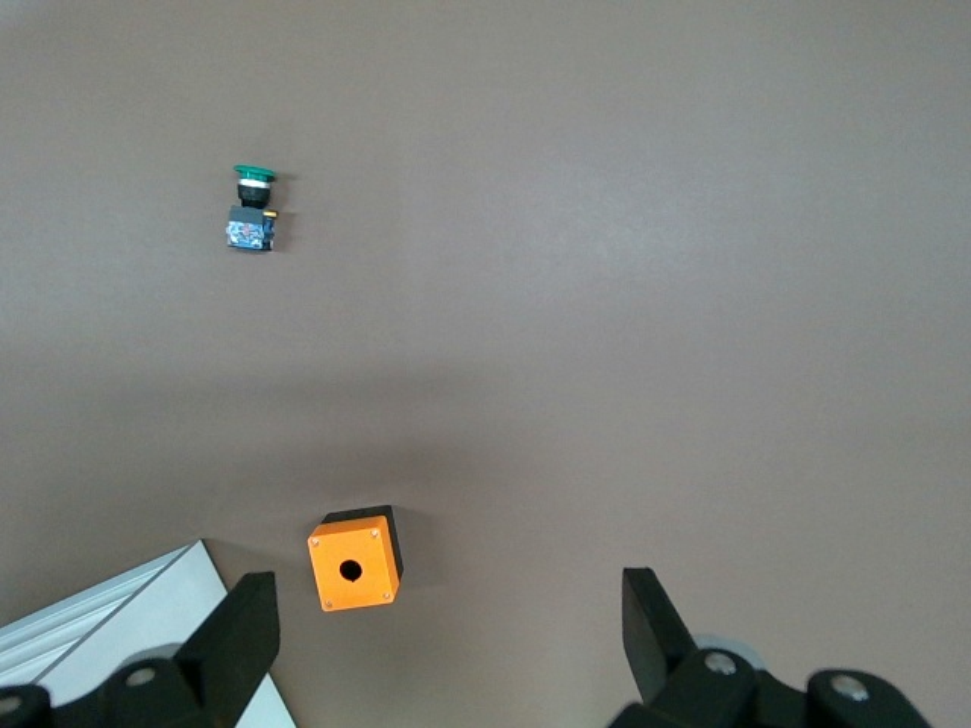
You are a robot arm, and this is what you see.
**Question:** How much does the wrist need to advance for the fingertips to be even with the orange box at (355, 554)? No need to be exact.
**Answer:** 39 cm

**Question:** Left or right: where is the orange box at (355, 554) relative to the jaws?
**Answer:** Left

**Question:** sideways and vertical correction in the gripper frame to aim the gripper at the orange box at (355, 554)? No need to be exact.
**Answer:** Left: 11 cm, then down: 17 cm

